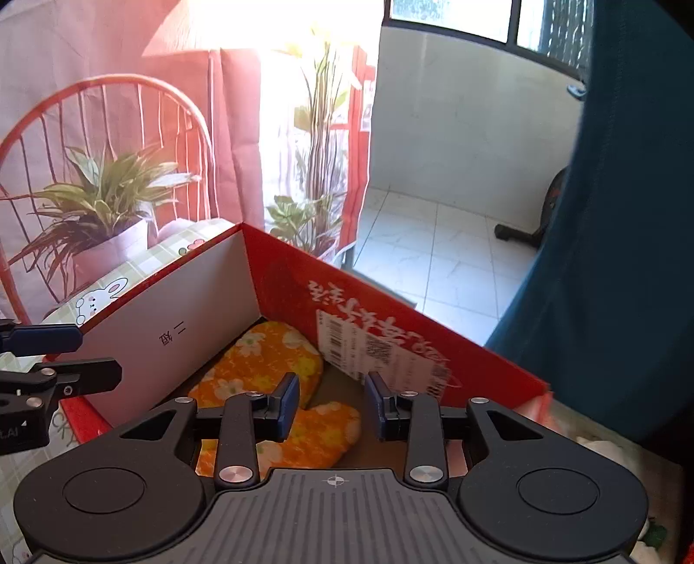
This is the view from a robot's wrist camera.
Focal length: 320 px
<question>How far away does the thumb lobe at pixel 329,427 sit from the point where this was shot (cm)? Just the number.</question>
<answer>26.7</answer>
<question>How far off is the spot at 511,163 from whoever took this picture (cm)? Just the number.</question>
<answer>151.5</answer>
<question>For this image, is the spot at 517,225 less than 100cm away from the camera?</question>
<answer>No.</answer>
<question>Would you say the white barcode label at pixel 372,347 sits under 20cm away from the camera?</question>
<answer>No.</answer>
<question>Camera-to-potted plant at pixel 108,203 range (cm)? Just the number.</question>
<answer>39.8</answer>
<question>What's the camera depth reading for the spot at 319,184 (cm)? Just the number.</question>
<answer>79.7</answer>
